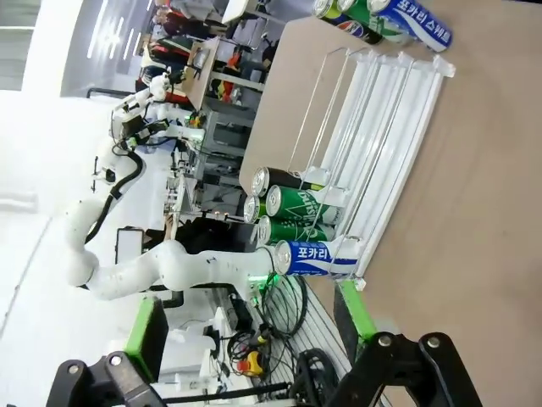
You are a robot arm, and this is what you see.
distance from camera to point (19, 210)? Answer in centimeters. 335.7 cm
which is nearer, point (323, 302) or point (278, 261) Point (278, 261)
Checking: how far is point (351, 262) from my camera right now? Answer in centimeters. 47.8 cm
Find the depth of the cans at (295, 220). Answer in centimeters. 51.6 cm
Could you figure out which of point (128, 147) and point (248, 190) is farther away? Point (248, 190)
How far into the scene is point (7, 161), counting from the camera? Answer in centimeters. 303.7 cm
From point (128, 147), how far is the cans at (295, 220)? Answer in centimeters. 55.6 cm
